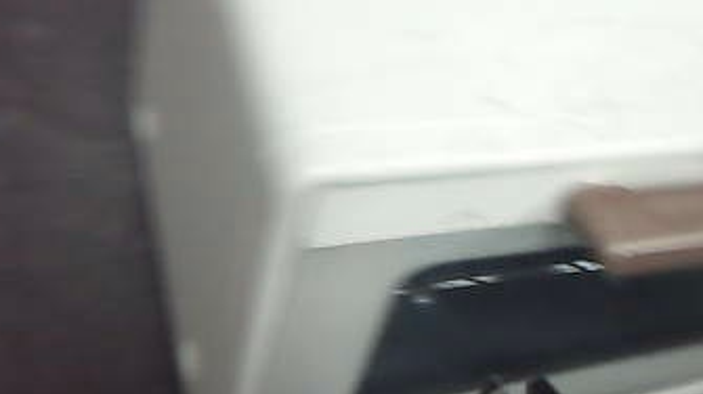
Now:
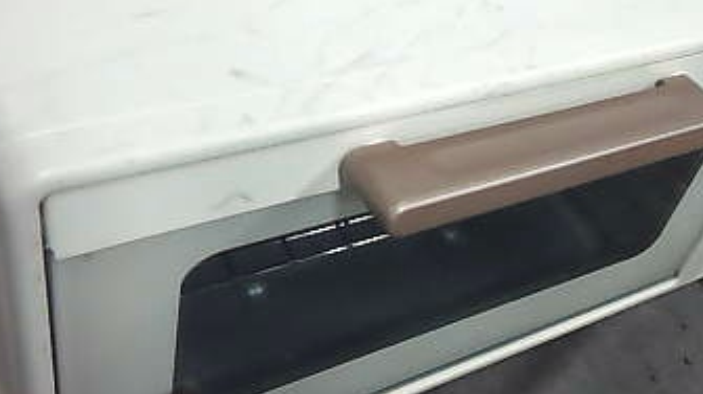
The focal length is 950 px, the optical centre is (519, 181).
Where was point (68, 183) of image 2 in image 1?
[332, 181]
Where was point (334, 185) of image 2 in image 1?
[552, 217]
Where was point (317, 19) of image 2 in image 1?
[560, 57]
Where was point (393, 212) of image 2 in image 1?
[613, 251]
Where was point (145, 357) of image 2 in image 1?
[346, 349]
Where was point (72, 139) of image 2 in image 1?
[344, 141]
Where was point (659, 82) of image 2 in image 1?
out of view
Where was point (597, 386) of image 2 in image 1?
out of view
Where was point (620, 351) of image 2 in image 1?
out of view
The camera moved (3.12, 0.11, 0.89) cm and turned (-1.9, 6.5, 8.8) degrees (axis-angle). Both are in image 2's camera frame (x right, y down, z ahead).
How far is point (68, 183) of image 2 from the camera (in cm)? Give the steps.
Match in image 1: (332, 181)
Lens distortion: small
With the camera's turn undone = (332, 181) rotated by (1.9, -6.5, -8.8) degrees = (217, 187)
Disparity in x = 217 - 68 = 149 px
Pixels from centre = 217 - 519 = -302 px
Depth = (focal length * move right - pixels from centre * move ahead) / disparity = (950 * 3.12 - (-302) * 0.89) / 149 = (2964 - (-268.78)) / 149 = 3232.78 / 149 = 21.7 cm
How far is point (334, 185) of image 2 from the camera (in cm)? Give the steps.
Match in image 1: (552, 217)
Lens distortion: small
With the camera's turn undone = (552, 217) rotated by (1.9, -6.5, -8.8) degrees = (447, 188)
Disparity in x = 447 - 334 = 113 px
Pixels from centre = 447 - 519 = -72 px
Depth = (focal length * move right - pixels from centre * move ahead) / disparity = (950 * 3.12 - (-72) * 0.89) / 113 = (2964 - (-64.08)) / 113 = 3028.08 / 113 = 26.8 cm
